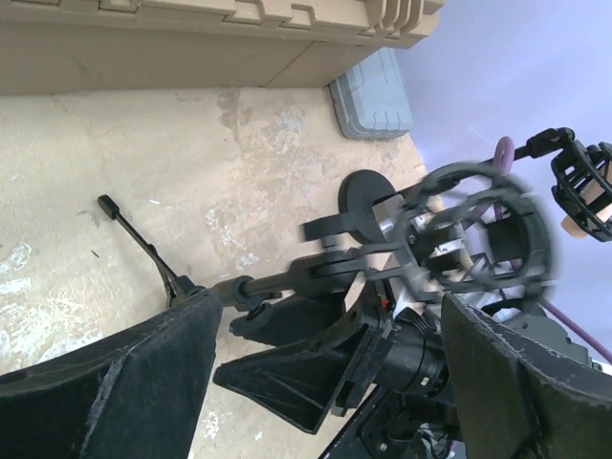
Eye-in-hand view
| the tan case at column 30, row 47 separation from fingertips | 0.282 m |
